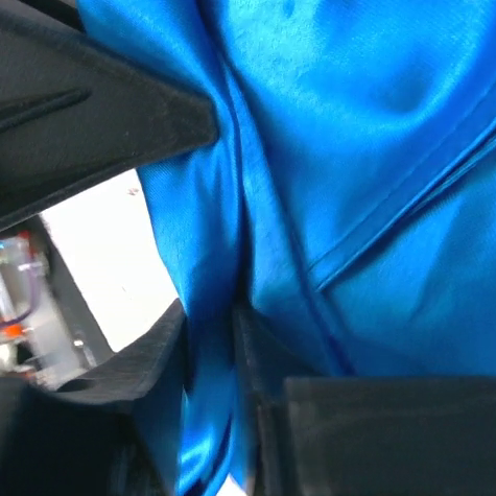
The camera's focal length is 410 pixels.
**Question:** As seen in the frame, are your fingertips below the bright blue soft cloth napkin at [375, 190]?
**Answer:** yes

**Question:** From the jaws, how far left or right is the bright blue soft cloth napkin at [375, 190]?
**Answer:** 4.0 centimeters right

